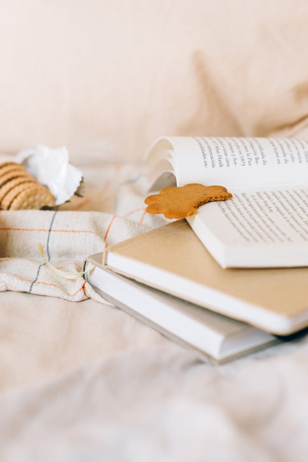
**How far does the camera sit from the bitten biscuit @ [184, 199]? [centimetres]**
56.3

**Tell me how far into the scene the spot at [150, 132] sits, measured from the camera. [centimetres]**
81.9

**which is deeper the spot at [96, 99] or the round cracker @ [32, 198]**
spot at [96, 99]

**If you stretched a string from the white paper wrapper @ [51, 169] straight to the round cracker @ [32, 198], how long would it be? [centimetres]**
7.0

